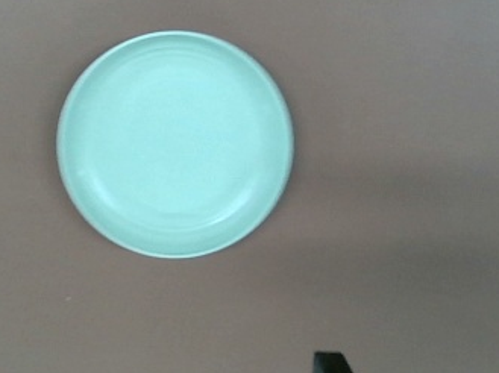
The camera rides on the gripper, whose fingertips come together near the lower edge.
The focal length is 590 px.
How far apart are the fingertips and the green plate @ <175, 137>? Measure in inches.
14.3 in
